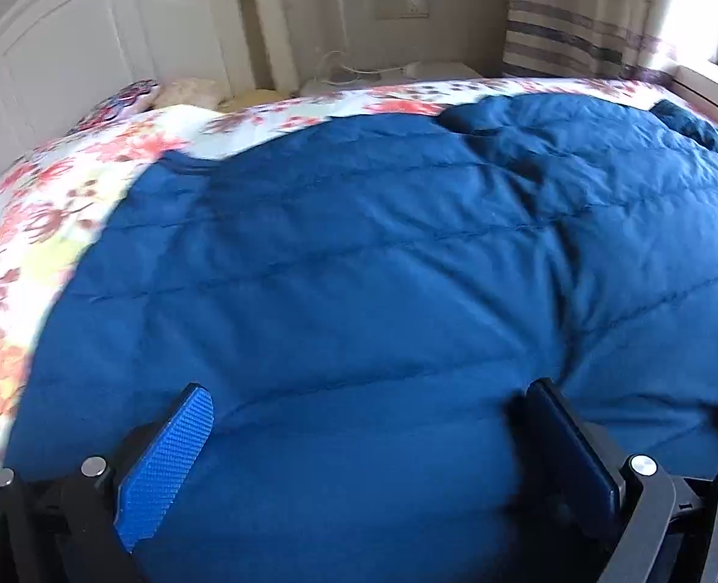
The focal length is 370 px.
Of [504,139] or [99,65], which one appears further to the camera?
[99,65]

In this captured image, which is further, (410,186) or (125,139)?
(125,139)

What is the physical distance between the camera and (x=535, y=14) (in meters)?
0.63

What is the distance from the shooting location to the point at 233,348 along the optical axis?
0.392ft

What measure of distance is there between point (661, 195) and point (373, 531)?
0.593 feet

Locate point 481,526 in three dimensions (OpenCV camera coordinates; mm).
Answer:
(33, 64, 83)

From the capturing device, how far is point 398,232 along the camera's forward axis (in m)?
0.14

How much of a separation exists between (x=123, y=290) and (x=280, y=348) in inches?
3.32

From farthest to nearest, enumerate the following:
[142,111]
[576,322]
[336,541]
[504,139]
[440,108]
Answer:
[142,111]
[440,108]
[504,139]
[576,322]
[336,541]

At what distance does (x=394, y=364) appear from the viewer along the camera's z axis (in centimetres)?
11.0

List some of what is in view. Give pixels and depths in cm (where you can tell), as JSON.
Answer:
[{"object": "floral cover", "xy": [1, 271]}, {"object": "large blue quilted coat", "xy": [365, 259], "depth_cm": 13.2}]

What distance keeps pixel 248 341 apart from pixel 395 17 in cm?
110.9

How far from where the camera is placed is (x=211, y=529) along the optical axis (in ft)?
0.28

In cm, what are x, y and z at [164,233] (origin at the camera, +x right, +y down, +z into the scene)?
(-9.9, -2.9, 17.1)

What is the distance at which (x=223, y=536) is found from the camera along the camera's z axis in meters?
0.09

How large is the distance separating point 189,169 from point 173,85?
2.926 feet

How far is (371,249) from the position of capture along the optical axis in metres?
0.14

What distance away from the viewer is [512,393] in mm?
104
